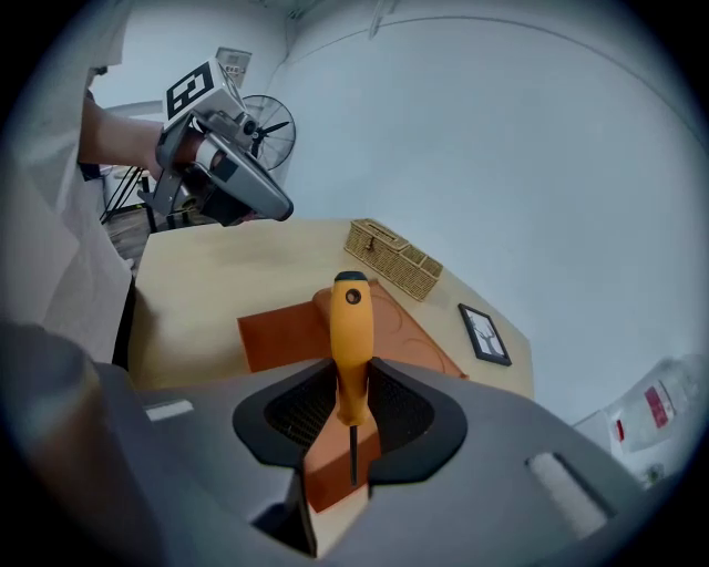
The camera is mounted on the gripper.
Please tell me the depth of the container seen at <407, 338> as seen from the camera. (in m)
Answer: around 0.247 m
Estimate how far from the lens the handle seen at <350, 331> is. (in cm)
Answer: around 10.5 cm
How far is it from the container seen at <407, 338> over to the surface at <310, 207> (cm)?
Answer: around 142.9 cm
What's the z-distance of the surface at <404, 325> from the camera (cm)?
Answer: around 26.8 cm
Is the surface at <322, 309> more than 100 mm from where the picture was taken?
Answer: yep
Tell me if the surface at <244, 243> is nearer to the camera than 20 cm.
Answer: nope
